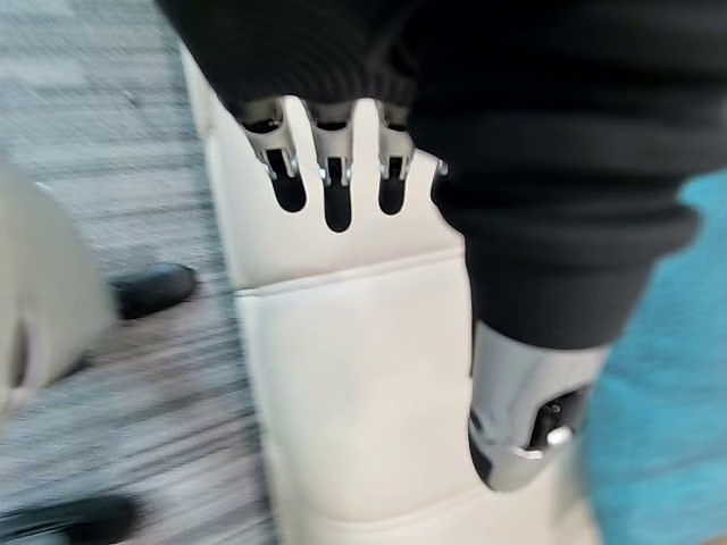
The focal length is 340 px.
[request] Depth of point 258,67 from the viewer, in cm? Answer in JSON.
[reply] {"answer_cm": 7.2}
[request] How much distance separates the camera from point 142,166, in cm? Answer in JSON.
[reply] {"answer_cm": 52.7}
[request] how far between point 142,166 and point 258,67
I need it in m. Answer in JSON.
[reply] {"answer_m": 0.576}
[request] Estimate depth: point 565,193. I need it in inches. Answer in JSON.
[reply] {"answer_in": 2.1}
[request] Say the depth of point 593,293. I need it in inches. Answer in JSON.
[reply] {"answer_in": 2.4}
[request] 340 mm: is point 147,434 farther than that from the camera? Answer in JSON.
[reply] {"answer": true}
